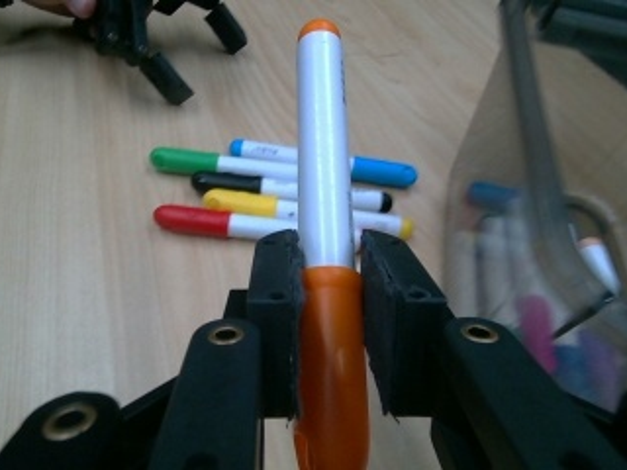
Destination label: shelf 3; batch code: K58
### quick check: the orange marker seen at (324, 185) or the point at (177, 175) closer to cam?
the orange marker seen at (324, 185)

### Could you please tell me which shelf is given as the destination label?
Shelf 3

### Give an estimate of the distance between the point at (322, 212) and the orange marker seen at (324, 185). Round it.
1 centimeter

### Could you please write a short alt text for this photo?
A black gripper holds an orange-capped marker above a wooden surface with more markers on it.

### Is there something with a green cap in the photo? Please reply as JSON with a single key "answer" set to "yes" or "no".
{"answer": "yes"}

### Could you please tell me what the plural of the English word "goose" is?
Geese

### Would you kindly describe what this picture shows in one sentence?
A black gripper holds a white marker with an orange cap, with several other colourful markers lying on a wood-grain surface behind it and a clear container of items to the right.

